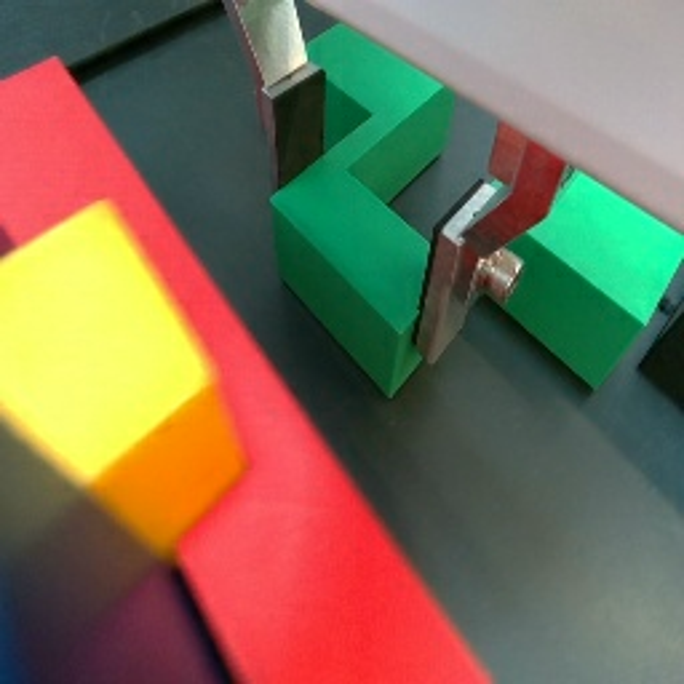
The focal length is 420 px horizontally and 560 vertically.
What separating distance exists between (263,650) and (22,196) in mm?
110

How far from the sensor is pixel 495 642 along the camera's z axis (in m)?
0.12

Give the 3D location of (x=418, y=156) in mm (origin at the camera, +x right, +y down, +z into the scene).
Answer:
(39, -66, 195)

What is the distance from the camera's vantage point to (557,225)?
0.16 m

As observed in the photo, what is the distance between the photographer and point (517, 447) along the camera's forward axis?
142 mm

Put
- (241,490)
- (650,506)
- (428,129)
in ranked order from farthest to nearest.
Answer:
(428,129) → (650,506) → (241,490)

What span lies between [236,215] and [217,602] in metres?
0.14

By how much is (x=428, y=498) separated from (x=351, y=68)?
6.29 inches

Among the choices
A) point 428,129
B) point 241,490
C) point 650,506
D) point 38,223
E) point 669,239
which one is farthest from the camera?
point 428,129

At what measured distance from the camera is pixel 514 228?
107 mm

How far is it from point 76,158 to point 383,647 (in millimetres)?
125

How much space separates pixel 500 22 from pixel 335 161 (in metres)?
0.12

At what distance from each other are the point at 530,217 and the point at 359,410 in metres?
0.07

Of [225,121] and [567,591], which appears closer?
[567,591]

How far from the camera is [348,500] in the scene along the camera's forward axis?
3.12 inches

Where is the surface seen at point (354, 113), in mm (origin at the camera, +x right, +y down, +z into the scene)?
(10, -83, 199)

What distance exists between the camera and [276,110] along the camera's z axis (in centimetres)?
15.1

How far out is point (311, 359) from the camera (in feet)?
0.51

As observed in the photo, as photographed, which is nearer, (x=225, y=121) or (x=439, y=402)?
(x=439, y=402)

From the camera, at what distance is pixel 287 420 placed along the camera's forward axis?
86 millimetres

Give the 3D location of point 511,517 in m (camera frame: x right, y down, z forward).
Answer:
(0.056, 0.041, 0.132)

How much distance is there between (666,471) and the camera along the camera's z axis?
139 mm

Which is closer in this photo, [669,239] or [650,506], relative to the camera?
[650,506]
